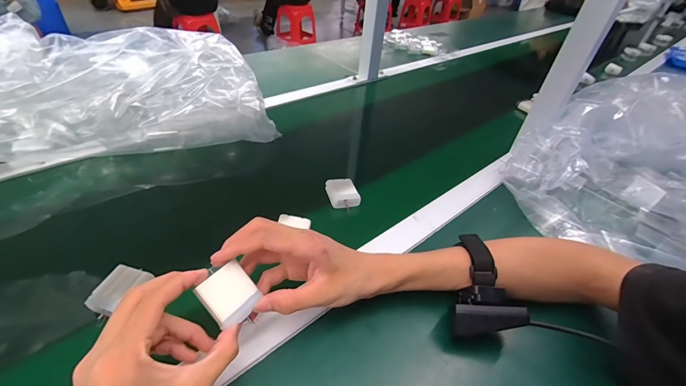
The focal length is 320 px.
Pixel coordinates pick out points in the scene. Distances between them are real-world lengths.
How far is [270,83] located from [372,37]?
282mm

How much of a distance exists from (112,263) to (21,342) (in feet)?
0.650

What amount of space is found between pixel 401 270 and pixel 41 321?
77.8 cm

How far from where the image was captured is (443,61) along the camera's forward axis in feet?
3.342

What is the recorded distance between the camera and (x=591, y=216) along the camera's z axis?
49.7 centimetres

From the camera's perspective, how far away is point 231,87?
57.4 centimetres

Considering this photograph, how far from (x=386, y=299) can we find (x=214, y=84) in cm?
46.4

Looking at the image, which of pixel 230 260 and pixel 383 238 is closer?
pixel 230 260

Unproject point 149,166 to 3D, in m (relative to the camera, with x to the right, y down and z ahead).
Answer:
(-0.339, -0.046, 0.554)

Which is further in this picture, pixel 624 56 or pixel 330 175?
pixel 624 56

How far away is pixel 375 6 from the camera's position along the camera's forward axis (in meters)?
0.718

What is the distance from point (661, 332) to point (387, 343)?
0.231 meters

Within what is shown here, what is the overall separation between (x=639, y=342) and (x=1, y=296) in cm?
96.1

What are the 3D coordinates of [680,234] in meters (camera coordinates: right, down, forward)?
(0.463, 0.056, 0.433)

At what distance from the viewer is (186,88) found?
0.541 metres

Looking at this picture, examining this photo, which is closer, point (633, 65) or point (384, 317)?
point (384, 317)

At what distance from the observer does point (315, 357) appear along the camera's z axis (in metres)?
0.302

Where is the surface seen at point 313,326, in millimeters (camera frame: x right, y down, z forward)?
(-30, 136, 322)

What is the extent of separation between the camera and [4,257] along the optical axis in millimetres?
589

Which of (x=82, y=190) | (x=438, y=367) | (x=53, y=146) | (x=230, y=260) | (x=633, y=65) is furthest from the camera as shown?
(x=633, y=65)

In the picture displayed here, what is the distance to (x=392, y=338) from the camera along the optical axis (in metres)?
0.320

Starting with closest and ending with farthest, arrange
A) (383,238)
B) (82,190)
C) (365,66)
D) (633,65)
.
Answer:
(383,238)
(82,190)
(365,66)
(633,65)

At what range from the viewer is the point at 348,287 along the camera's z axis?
0.291m
